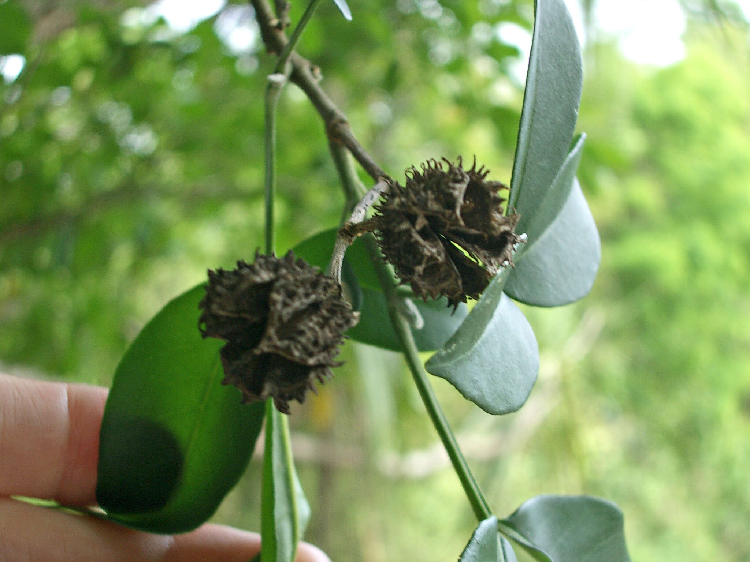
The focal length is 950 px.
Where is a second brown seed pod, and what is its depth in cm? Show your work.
Position in the image: (446, 230)
Opposite edges: (407, 170), (485, 287)
Span in pixels = √((485 - 407)² + (287 - 170)²) = 141 px
Actual span ≈ 1.7 cm
Distance from the camera = focal length · actual span / span in pixels = 950 · 1.7 / 141 = 11.5 cm
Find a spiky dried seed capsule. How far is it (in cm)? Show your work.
Position in the image: (275, 326)
Opposite edges: (238, 261), (314, 390)
Span in pixels = √((314 - 238)² + (390 - 261)²) = 150 px
Actual span ≈ 1.8 cm
Distance from the camera = focal length · actual span / span in pixels = 950 · 1.8 / 150 = 11.4 cm
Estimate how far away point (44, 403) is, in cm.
17.2
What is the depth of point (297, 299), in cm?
11.2
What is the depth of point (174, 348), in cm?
15.1
